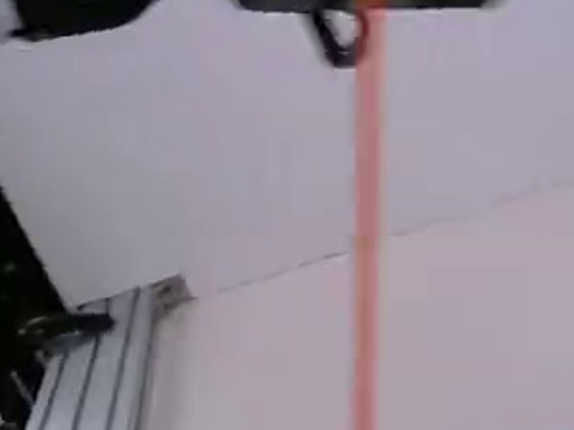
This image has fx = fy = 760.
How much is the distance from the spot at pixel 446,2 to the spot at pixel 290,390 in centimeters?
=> About 57.8 cm.
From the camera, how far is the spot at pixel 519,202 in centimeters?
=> About 92.3 cm.
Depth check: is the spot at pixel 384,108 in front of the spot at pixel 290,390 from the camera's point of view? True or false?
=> False.
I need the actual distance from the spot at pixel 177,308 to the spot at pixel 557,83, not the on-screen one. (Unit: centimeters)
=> About 52.4 cm.
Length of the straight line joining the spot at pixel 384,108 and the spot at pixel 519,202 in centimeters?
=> About 20.3 cm.
